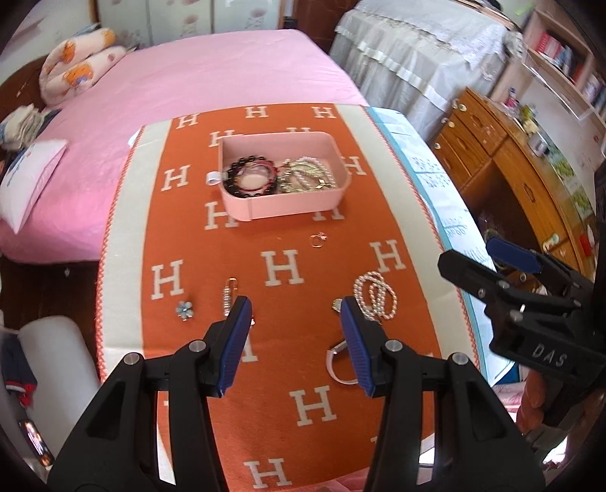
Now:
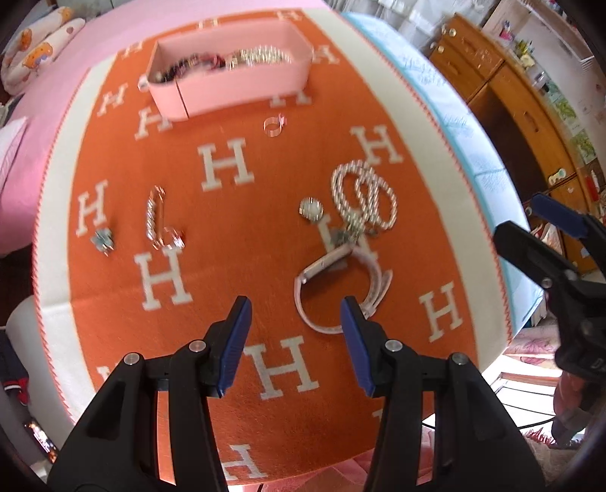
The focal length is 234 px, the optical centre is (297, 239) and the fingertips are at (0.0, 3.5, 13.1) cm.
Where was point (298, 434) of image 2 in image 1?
[320, 451]
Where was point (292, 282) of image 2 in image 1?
[325, 352]
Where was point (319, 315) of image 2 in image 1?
[342, 373]
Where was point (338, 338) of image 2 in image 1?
[354, 387]
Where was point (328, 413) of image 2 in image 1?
[343, 436]
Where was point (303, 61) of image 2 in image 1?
[341, 189]
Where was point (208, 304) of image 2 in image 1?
[269, 364]
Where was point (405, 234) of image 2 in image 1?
[401, 322]
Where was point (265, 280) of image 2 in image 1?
[309, 350]
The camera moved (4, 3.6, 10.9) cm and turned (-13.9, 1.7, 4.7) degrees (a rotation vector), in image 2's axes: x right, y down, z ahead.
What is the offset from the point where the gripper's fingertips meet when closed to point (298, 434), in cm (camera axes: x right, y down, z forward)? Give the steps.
Same point in image 1: (320, 451)
Lens distortion: too large to triangulate
Estimated depth ≈ 15.4 cm
Right of the camera ≈ 0.1 cm
Down from the camera ≈ 17.4 cm
From the fingertips = (right, down, depth) − fingertips = (0.1, 17.4, 15.4) − (0.0, 3.5, 13.1) = (0.1, 13.9, 2.3) cm
Would the fingertips close on that exact spot? no
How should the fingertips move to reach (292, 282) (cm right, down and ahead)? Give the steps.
Same point in image 1: (325, 352)
Lens distortion: too large to triangulate
Estimated depth ≈ 19.0 cm
Right of the camera = (x − centre x) × depth ÷ focal length = (292 − 297) × 19.0 ÷ 234 = -0.4 cm
Down from the camera = (y − centre y) × depth ÷ focal length = (282 − 239) × 19.0 ÷ 234 = 3.5 cm
From the fingertips = (right, down, depth) − fingertips = (-0.4, 3.5, 19.0) − (0.0, 3.5, 13.1) = (-0.4, 0.0, 5.9) cm
Would the fingertips close on that exact spot? no
